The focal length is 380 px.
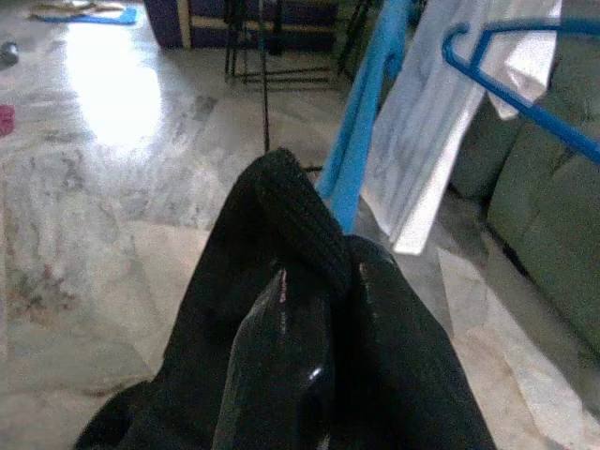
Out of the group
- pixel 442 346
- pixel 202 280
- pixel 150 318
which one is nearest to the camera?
pixel 442 346

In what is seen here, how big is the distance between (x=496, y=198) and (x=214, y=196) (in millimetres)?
857

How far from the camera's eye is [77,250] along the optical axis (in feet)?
3.186

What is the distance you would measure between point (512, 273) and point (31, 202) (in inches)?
54.89

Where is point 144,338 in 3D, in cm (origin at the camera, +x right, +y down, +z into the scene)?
(-34.9, 25.2, 83.1)

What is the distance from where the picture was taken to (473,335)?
3.096 feet

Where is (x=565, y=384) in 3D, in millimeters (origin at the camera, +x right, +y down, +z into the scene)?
(605, 374, 885)

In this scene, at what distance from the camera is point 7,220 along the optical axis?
3.342ft

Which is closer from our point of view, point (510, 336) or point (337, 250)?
point (337, 250)

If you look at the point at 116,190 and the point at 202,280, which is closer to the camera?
the point at 202,280

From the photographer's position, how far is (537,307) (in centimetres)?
103.0

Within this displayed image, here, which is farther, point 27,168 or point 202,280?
point 27,168

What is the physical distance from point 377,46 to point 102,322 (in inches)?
32.15

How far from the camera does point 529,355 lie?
926mm

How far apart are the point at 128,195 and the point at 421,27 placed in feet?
2.962

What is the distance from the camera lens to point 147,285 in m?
0.923

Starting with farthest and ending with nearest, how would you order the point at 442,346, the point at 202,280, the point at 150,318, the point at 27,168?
the point at 27,168, the point at 150,318, the point at 202,280, the point at 442,346

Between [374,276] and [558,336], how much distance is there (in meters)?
1.139

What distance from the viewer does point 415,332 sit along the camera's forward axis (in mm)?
62

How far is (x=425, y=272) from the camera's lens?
1.074 m

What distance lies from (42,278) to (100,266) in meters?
0.126

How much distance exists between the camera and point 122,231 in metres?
1.038

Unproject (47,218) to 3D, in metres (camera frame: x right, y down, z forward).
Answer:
(-0.703, -0.013, 1.039)
